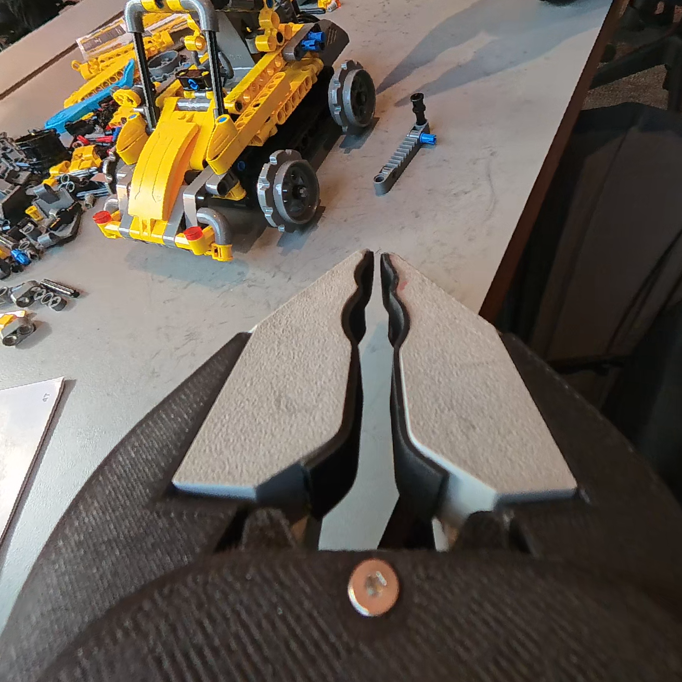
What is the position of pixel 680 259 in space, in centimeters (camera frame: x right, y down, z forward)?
(20.6, -5.0, 23.1)

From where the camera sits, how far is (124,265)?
0.25 m

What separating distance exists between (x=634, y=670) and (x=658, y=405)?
0.445 feet

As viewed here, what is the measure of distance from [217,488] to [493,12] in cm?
36.0

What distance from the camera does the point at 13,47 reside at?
57.9cm

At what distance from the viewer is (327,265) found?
0.661ft

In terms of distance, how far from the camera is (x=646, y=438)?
0.15 metres

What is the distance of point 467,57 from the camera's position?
256mm

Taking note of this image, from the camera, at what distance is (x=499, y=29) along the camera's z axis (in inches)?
10.26

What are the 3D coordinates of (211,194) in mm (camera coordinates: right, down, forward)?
(-61, -72, 201)

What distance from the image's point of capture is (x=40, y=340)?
23.7cm

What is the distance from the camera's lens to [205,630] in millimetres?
52

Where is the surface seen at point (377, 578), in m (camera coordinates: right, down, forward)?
(0.005, 0.029, 0.056)

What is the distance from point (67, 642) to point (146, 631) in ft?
0.04

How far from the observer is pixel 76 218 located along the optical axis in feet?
0.94

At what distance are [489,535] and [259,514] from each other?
3.3cm
